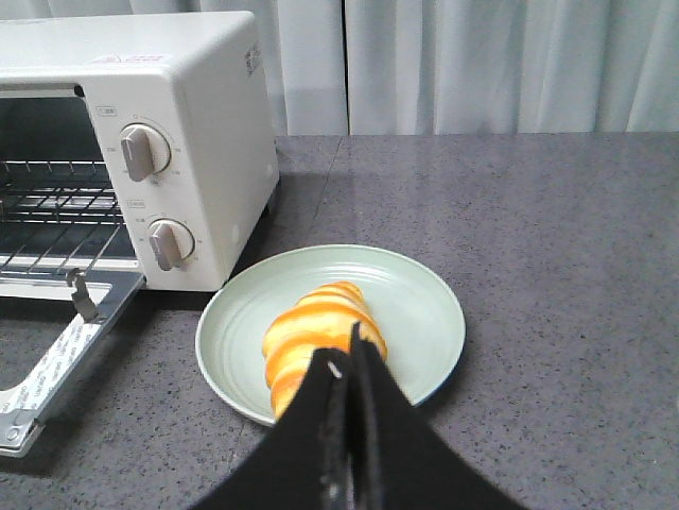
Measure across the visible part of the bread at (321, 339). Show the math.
Real size ≈ 7.9 cm
Edges: (265, 371), (370, 312)
Size in pixels = √((370 − 265)² + (371 − 312)²) = 120 px
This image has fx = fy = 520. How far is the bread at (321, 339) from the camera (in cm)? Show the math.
Depth = focal length × real size ÷ size in pixels = 520 × 7.9 ÷ 120 = 34.2 cm
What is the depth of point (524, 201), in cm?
57.0
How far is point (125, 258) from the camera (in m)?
0.438
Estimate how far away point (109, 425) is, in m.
0.352
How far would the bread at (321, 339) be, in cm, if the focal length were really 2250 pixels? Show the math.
Depth = focal length × real size ÷ size in pixels = 2250 × 7.9 ÷ 120 = 148.1 cm
